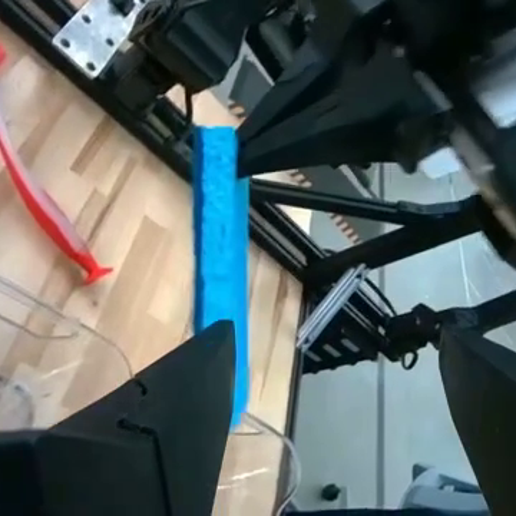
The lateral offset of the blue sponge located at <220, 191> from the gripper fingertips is 4 cm to the left.
